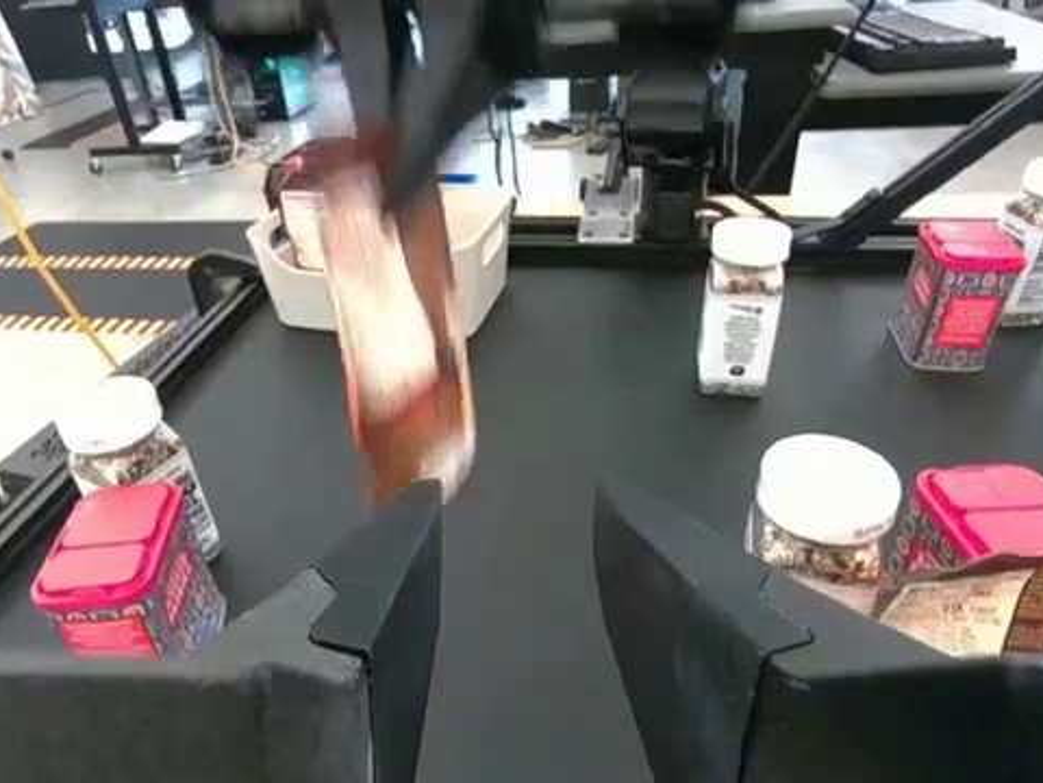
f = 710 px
Sorting by position in the frame with the highest in the image listed first, which of the white-lidded jar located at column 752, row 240 or the brown packet located at column 1007, row 605 comes first? the white-lidded jar
Scanning this photo from bottom to top, which of the white-lidded jar or the brown packet located at column 1007, row 605 do you reach last? the white-lidded jar
